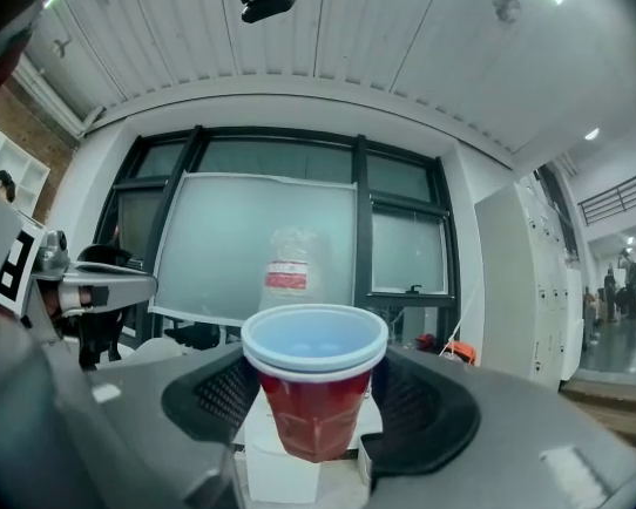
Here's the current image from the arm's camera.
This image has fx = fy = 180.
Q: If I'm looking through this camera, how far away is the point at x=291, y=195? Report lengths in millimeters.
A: approximately 1425 millimeters
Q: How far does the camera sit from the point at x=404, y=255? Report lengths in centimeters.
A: approximately 142.1 centimeters
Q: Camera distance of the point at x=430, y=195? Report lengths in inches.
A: approximately 66.8 inches
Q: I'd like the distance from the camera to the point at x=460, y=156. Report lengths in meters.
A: approximately 1.360 meters
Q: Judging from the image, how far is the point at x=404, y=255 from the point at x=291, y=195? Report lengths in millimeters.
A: approximately 1072 millimeters
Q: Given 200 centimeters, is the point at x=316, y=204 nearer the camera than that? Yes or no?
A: yes
